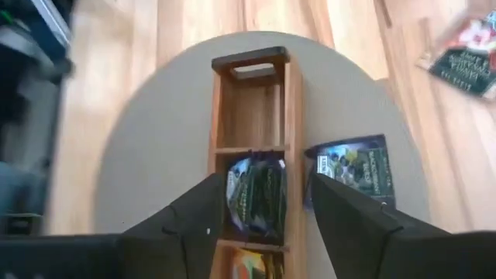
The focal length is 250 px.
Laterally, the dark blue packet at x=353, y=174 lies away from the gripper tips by 8 cm right.
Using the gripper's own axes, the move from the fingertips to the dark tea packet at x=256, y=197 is 0 cm left, 5 cm down and 7 cm forward.
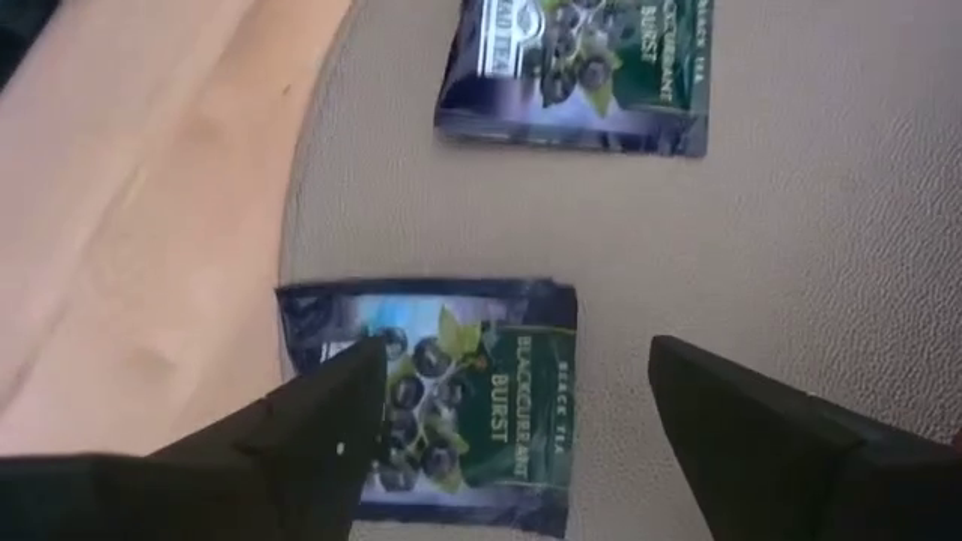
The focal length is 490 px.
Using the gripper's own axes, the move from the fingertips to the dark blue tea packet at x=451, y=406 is 2 cm left, 2 cm down and 1 cm forward.
